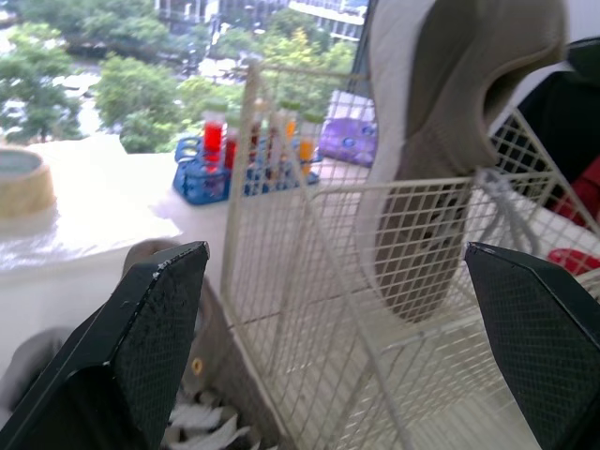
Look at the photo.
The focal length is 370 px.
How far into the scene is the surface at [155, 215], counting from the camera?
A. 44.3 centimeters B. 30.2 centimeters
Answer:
A. 44.3 centimeters
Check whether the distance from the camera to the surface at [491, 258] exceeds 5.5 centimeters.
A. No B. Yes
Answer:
B. Yes
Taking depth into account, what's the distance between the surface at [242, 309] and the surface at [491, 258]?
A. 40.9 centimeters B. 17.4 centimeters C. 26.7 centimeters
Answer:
C. 26.7 centimeters
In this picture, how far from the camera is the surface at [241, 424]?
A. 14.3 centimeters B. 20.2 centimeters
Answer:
B. 20.2 centimeters
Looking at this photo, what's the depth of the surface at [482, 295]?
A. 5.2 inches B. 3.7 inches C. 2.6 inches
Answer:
B. 3.7 inches
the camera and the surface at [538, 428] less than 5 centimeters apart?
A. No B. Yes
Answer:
A. No
